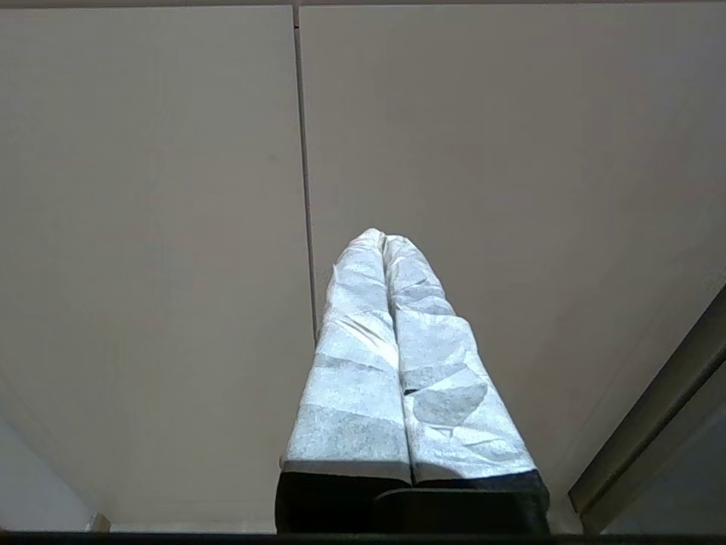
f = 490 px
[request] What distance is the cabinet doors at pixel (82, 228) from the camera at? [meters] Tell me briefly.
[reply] Along the camera's viewing axis, the cabinet doors at pixel (82, 228) is 0.468 meters out.
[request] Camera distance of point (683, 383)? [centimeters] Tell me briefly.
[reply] From the lens, point (683, 383) is about 67.1 centimeters away.
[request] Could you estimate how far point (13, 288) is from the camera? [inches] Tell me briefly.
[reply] The z-distance from the camera to point (13, 288) is 20.4 inches.
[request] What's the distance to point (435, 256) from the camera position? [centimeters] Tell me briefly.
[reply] In camera coordinates, point (435, 256) has a depth of 51.1 centimeters.
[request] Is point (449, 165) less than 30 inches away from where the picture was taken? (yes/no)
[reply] Yes
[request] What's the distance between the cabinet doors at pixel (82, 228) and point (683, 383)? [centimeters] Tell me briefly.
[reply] The distance of the cabinet doors at pixel (82, 228) from point (683, 383) is about 75.7 centimeters.
